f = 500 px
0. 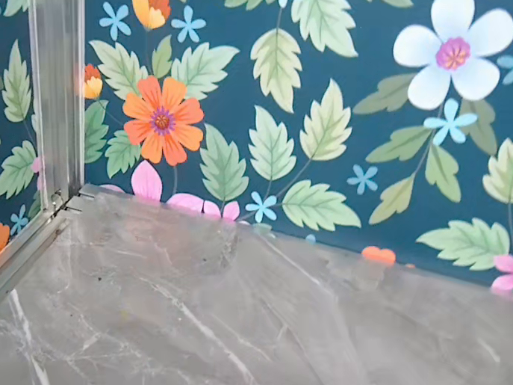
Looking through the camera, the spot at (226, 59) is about 47.6 centimetres away.
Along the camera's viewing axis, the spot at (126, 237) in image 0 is 45.1 centimetres out.
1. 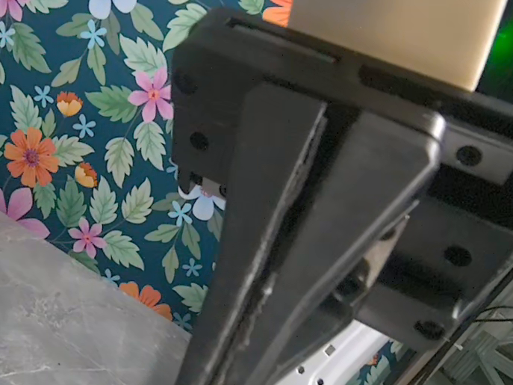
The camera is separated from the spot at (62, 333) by 56.3 centimetres.
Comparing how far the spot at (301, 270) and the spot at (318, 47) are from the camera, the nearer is the spot at (301, 270).
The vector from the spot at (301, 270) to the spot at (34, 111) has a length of 70.4 centimetres.
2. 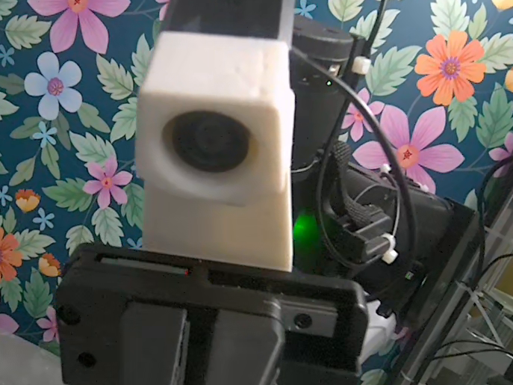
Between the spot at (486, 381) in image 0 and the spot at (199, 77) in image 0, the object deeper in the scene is the spot at (199, 77) in image 0.
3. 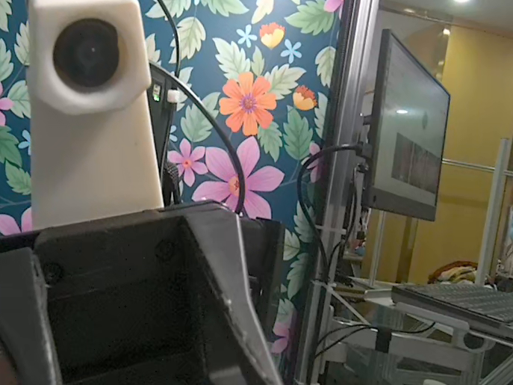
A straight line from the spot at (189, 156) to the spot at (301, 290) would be 26.3 centimetres long.
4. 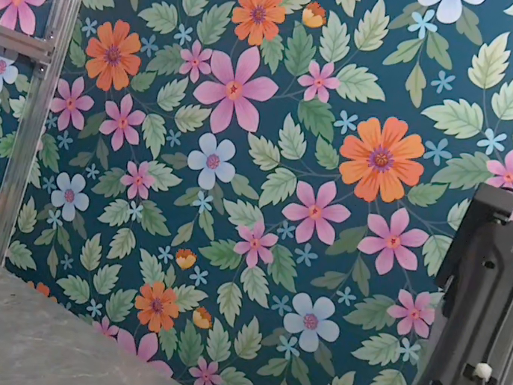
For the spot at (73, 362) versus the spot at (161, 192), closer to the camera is the spot at (73, 362).
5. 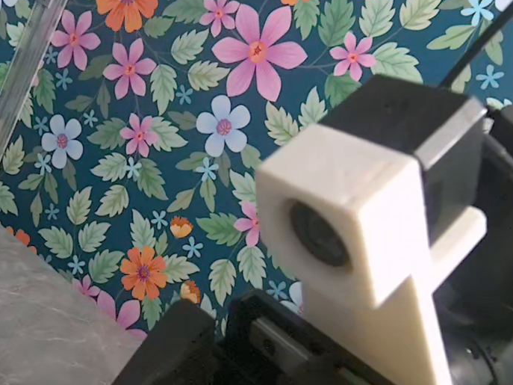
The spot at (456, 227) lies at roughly 13.3 centimetres from the camera.
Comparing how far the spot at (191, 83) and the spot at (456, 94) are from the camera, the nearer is the spot at (456, 94).
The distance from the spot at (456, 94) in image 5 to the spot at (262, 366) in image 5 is 10.2 centimetres.
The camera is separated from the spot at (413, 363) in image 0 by 38.5 centimetres.
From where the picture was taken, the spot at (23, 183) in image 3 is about 68.7 centimetres away.
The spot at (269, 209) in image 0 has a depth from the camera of 52.8 centimetres.
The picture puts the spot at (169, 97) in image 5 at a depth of 81.9 centimetres.
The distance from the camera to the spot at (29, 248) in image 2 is 73.8 centimetres.
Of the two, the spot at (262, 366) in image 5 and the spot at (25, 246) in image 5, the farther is the spot at (25, 246) in image 5.
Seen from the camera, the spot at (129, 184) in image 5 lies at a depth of 84.2 centimetres.
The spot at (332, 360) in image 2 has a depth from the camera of 18.2 centimetres.
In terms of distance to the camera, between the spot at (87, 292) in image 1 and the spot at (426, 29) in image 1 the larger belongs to the spot at (87, 292) in image 1.
